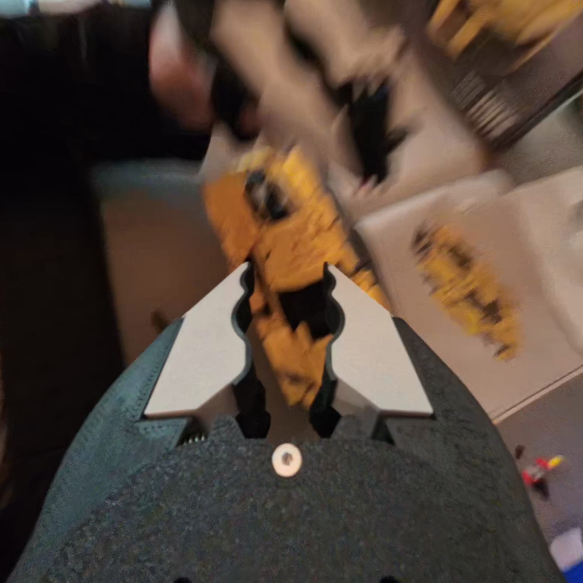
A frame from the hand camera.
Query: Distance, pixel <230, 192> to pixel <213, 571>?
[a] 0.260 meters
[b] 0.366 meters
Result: [a]
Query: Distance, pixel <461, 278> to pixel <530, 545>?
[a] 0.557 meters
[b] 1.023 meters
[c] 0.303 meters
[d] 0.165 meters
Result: [c]
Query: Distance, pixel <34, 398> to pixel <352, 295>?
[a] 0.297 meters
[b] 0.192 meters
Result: [a]
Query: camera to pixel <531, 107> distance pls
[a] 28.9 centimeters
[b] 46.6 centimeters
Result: [a]
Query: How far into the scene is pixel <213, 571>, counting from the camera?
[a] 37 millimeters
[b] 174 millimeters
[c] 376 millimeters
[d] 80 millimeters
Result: [a]
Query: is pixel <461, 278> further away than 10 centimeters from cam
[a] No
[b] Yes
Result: [b]
